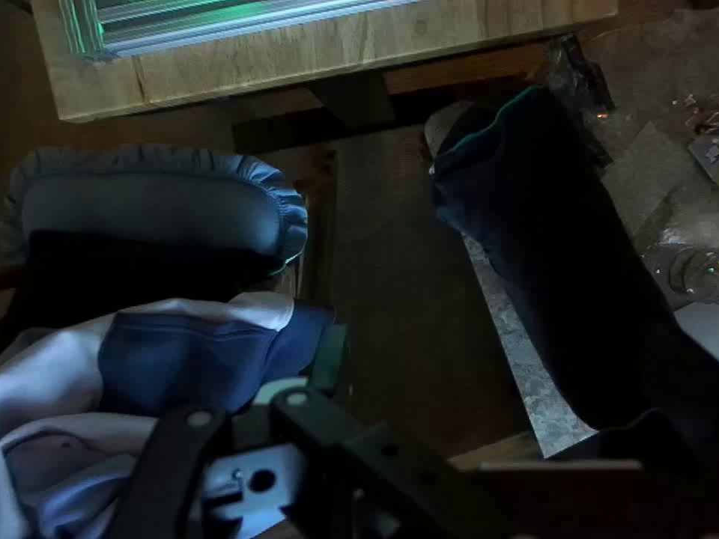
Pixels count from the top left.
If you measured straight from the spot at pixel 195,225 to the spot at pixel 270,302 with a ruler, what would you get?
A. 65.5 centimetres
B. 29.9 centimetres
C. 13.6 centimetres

B

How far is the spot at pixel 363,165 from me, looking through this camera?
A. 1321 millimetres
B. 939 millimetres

A

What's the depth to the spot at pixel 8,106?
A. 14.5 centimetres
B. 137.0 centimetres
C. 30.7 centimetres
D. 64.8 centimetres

B

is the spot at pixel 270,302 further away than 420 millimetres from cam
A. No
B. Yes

B

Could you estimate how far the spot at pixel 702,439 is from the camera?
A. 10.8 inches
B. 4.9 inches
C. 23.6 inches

B

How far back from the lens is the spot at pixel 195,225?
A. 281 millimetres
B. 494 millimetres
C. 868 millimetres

C

